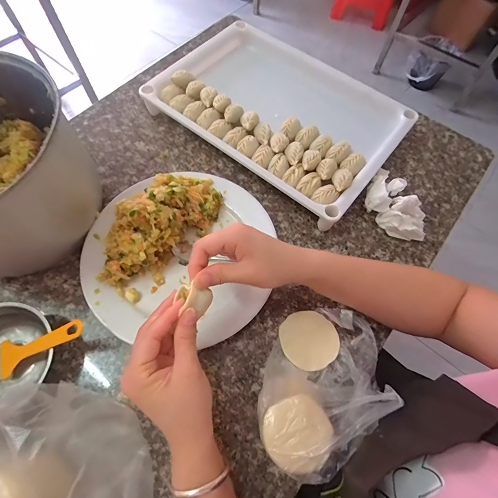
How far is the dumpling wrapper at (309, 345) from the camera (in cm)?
37.2
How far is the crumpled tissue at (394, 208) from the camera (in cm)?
43.6
